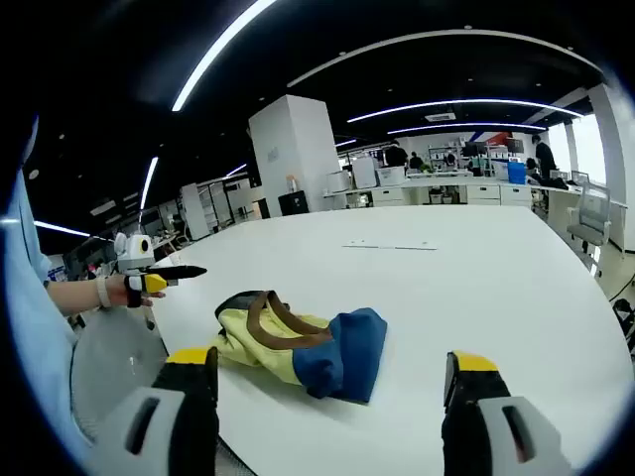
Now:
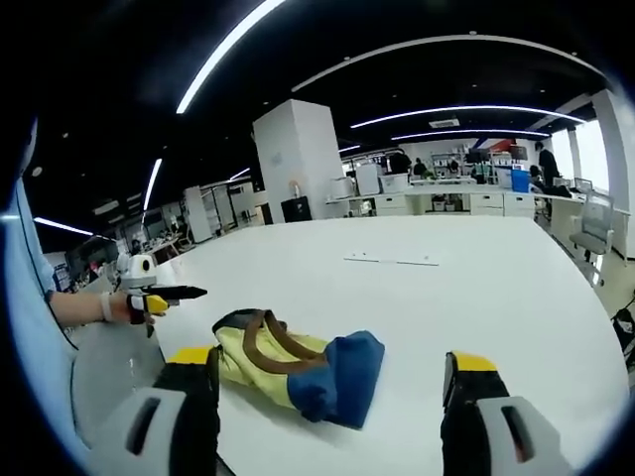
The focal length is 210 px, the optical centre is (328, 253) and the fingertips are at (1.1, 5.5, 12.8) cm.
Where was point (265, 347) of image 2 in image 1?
[269, 326]
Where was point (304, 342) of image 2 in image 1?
[307, 320]
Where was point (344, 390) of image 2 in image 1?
[350, 363]
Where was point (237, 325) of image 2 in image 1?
[240, 307]
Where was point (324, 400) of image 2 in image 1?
[330, 374]
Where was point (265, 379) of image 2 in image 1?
[270, 356]
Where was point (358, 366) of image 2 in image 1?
[362, 341]
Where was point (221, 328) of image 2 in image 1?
[224, 310]
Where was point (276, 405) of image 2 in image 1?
[281, 382]
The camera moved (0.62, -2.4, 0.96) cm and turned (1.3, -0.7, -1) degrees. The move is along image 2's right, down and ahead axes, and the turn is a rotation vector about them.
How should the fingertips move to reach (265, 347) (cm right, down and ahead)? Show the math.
Same point in image 1: (269, 326)
Lens distortion: too large to triangulate
Estimated depth ≈ 25.5 cm
Right of the camera ≈ -8.6 cm
Down from the camera ≈ 12.8 cm
From the fingertips = (right, down, depth) − fingertips = (-8.6, 12.8, 25.5) − (1.1, 5.5, 12.8) = (-9.7, 7.3, 12.7) cm
If I closed now, would that point be between the fingertips? no
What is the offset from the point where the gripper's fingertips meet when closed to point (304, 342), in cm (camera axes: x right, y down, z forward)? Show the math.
Same point in image 1: (307, 320)
Lens distortion: too large to triangulate
Estimated depth ≈ 29.8 cm
Right of the camera ≈ -3.8 cm
Down from the camera ≈ 13.7 cm
From the fingertips = (right, down, depth) − fingertips = (-3.8, 13.7, 29.8) − (1.1, 5.5, 12.8) = (-4.9, 8.2, 17.0) cm
If I closed now, would that point be between the fingertips? no
